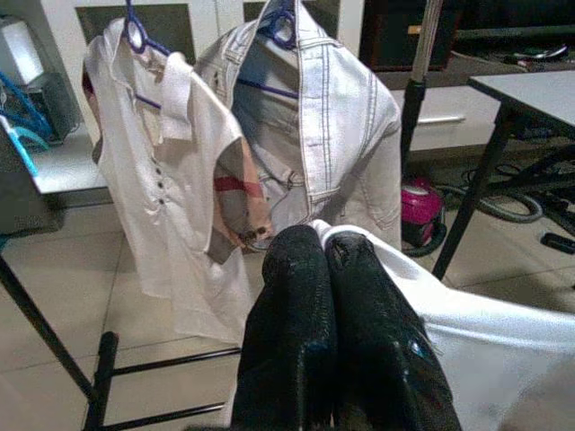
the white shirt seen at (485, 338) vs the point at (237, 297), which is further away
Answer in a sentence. Of the white shirt seen at (485, 338) and the point at (237, 297), the camera is farther from the point at (237, 297).
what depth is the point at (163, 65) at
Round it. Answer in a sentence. The camera's distance to the point at (163, 65) comes out to 42 centimetres.
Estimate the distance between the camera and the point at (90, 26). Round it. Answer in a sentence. The camera sees the point at (90, 26) at a depth of 78 centimetres.
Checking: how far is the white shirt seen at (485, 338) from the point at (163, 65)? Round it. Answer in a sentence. The white shirt seen at (485, 338) and the point at (163, 65) are 44 centimetres apart.
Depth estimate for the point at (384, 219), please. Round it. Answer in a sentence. The camera sees the point at (384, 219) at a depth of 56 centimetres.
